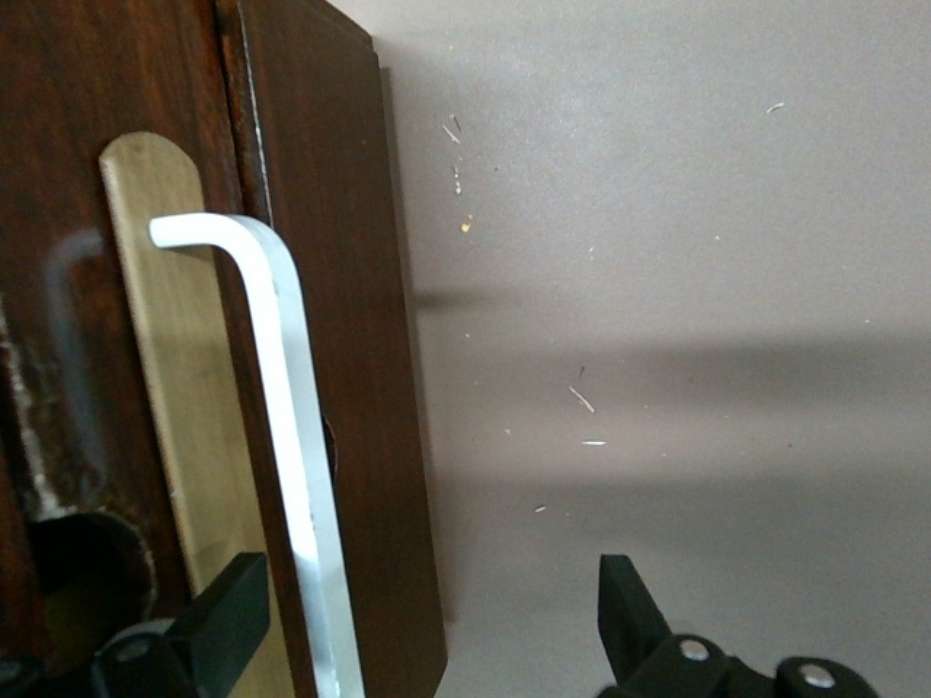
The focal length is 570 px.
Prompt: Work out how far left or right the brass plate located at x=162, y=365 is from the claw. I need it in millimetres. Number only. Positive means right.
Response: -66

